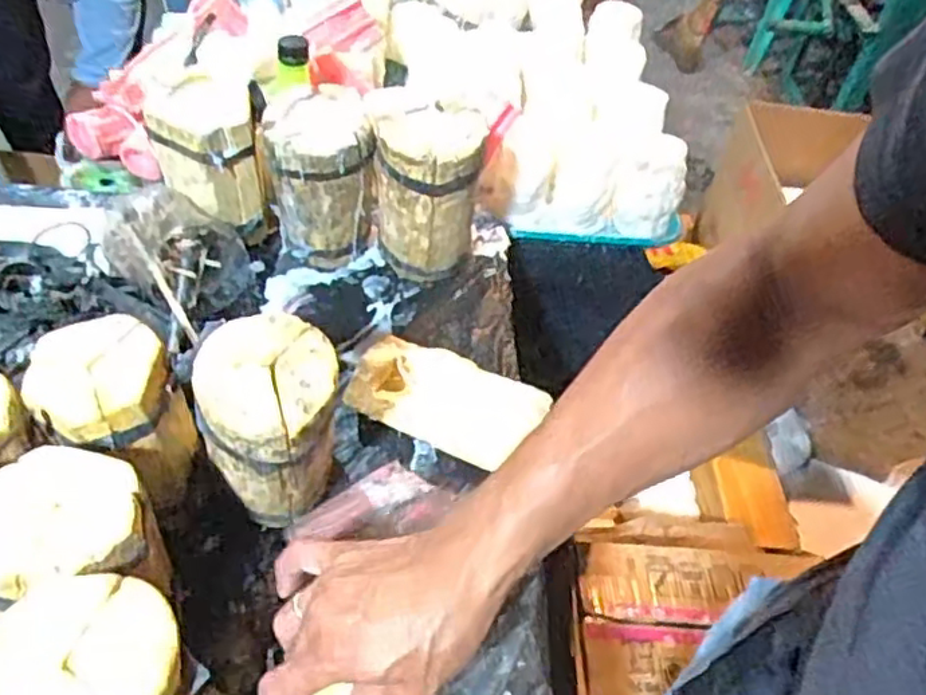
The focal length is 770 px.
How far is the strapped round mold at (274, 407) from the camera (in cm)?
53.8
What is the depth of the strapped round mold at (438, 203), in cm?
71.3
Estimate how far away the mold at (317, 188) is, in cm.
72.0
